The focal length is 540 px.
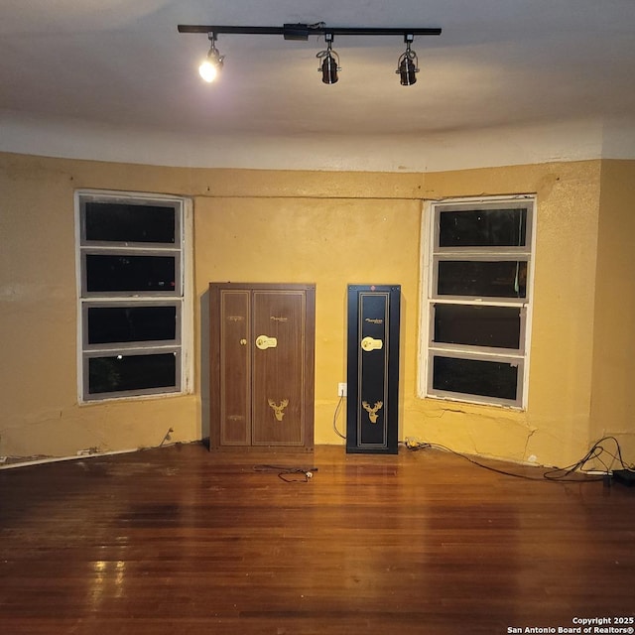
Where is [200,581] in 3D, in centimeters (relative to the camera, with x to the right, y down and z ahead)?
(-57, 130, 263)

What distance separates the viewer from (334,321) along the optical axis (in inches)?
183

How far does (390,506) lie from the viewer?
348 centimetres

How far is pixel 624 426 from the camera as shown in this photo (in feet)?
13.2

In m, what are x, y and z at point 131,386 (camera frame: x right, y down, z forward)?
(-1.57, 0.58, 4.54)

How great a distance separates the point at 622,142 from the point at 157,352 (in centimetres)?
397

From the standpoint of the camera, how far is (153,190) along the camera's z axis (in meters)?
4.40

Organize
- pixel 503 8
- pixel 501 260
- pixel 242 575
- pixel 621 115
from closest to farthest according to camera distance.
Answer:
pixel 503 8 < pixel 242 575 < pixel 621 115 < pixel 501 260

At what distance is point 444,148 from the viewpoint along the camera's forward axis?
435 centimetres

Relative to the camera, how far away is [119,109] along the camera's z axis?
11.9 ft

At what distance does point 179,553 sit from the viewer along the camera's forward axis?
289 centimetres

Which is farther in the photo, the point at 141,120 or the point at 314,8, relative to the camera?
the point at 141,120

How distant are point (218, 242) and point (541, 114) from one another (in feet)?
8.65

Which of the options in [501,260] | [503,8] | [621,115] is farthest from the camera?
[501,260]

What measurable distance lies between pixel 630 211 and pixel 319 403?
9.29 ft

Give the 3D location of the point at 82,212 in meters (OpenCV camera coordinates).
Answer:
(-1.87, -0.84, 4.29)

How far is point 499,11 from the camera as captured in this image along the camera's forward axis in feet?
7.36

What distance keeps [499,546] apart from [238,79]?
3.01m

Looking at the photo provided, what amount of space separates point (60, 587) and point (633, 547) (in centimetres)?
303

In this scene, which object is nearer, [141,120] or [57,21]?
[57,21]

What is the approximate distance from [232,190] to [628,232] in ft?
10.1

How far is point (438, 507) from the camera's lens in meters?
3.47
